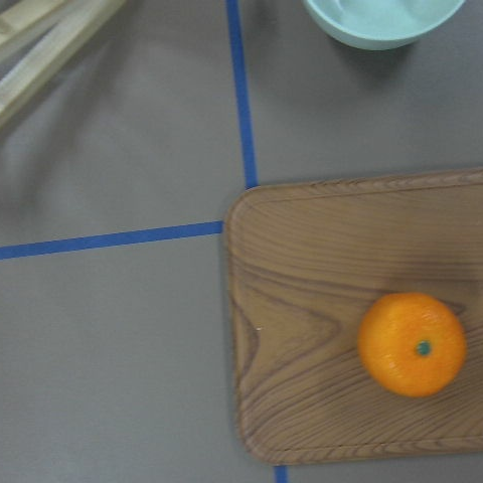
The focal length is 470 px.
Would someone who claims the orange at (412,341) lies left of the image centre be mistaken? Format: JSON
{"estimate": "yes"}
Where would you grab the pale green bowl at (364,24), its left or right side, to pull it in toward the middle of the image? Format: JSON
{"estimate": "left"}
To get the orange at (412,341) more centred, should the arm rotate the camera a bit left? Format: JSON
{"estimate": "no"}
